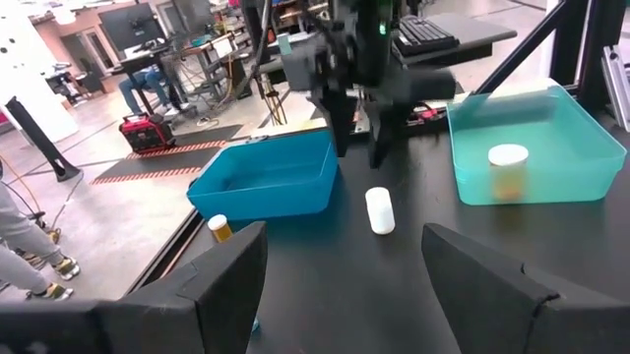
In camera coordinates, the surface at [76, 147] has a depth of 455 cm.
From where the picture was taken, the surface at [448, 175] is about 52 cm away.
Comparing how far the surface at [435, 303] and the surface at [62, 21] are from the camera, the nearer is the surface at [435, 303].
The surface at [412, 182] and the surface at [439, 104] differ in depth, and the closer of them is the surface at [412, 182].
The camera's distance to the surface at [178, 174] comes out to 295 cm.
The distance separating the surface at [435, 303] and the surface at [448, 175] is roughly 24 cm.
